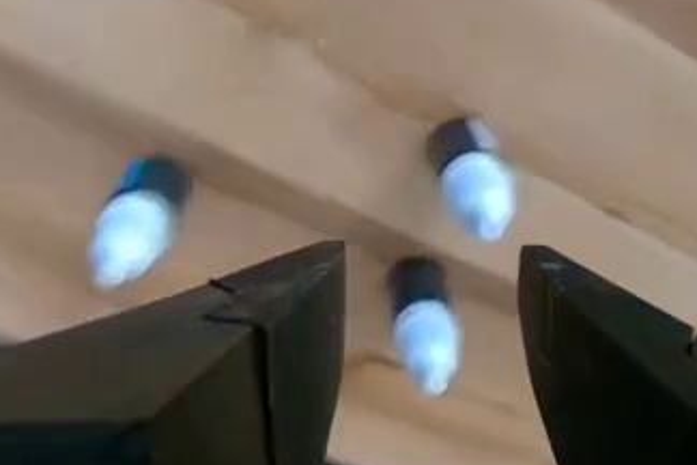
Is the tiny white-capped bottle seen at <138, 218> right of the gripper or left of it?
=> Left.
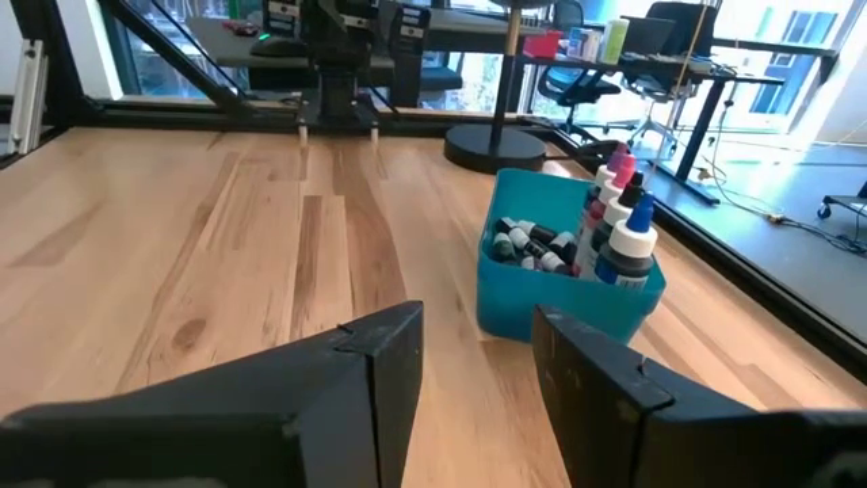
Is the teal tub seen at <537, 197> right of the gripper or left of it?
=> Right.
